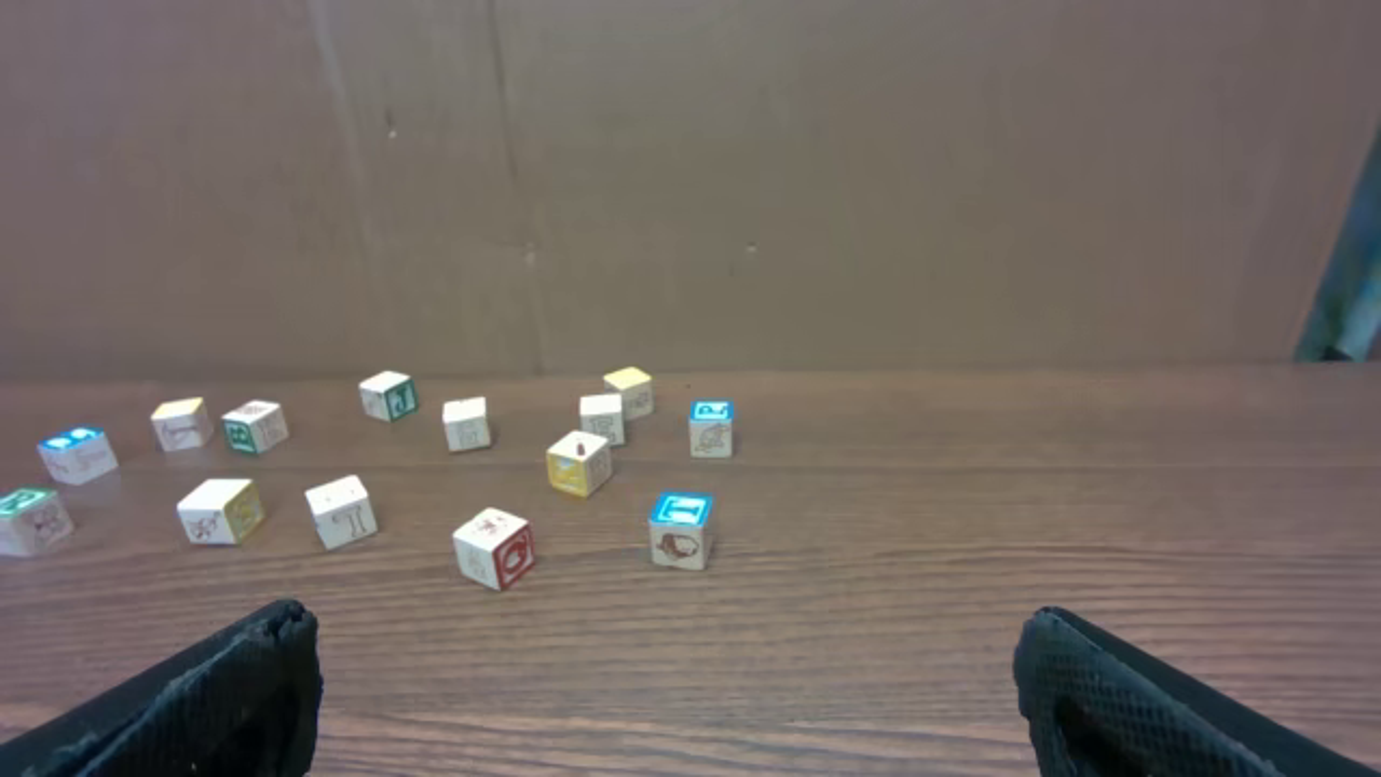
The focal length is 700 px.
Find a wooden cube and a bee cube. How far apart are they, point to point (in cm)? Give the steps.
Wooden cube: pixel (497, 551), depth ~ 37.4 cm
Bee cube: pixel (678, 521), depth ~ 38.4 cm
Difference in the image plane ~ 9.8 cm
Depth difference = 38.4 - 37.4 = 1.0 cm
Distance = sqrt(difference in the image plane**2 + depth difference**2) = sqrt(9.8**2 + 1.0**2) = 9.9 cm
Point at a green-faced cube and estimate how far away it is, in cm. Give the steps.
Location: (35, 525)
Edge pixels: (36, 488), (36, 553)
Size in the image = 553 - 488 = 65 px
Physical size ~ 4.1 cm
Distance from the camera = focal length * physical size / size in the image = 700 * 4.1 / 65 = 44.2 cm
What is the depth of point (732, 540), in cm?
41.4
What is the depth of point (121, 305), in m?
0.674
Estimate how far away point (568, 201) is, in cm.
58.9
